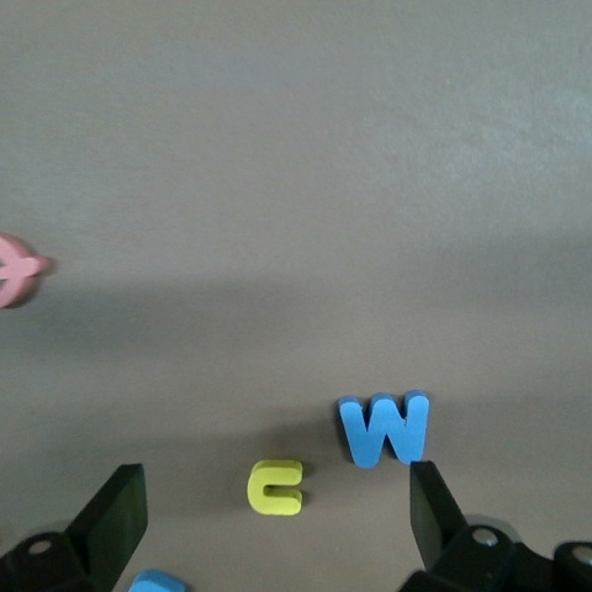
To grasp the tiny yellow foam letter, what opening width is needed? 24 millimeters
Looking at this photo, what's the depth of the tiny yellow foam letter? 219 millimeters
